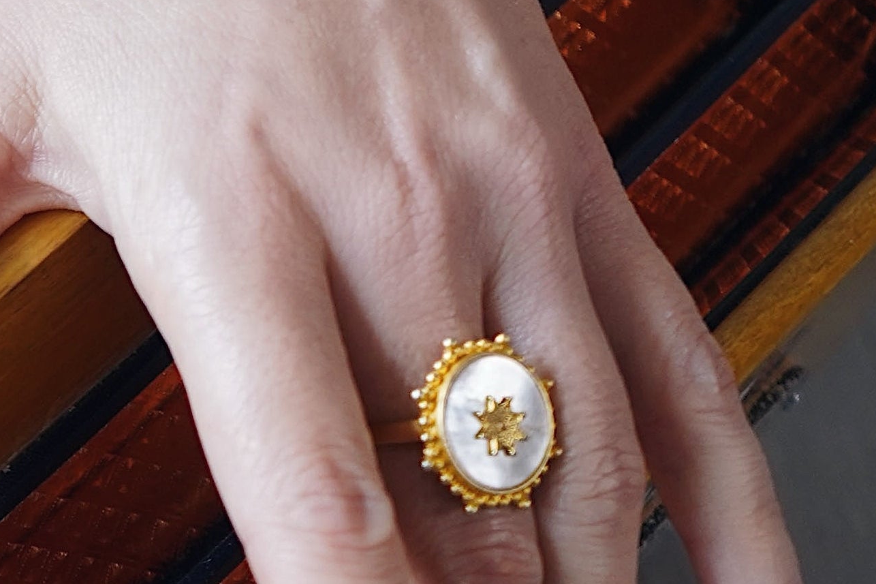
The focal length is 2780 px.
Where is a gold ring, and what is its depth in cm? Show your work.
Position in the image: (481, 423)
Edges: (449, 337), (507, 507)
Apparent size = √((507 - 449)² + (507 - 337)²) = 180 px
Real size ≈ 2.3 cm
Distance = focal length · real size / apparent size = 2780 · 2.3 / 180 = 35.5 cm
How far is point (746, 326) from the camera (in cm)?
39.4
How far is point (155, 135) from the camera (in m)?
0.355
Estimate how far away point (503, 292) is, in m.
0.361
